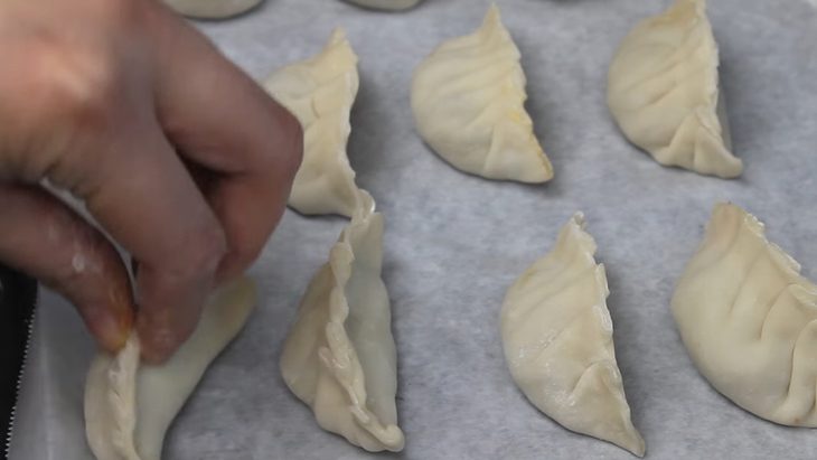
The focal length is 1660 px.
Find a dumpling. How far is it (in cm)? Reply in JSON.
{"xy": [348, 340], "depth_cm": 51.6}
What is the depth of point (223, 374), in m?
0.530
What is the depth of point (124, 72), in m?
0.408
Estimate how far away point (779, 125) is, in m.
0.639
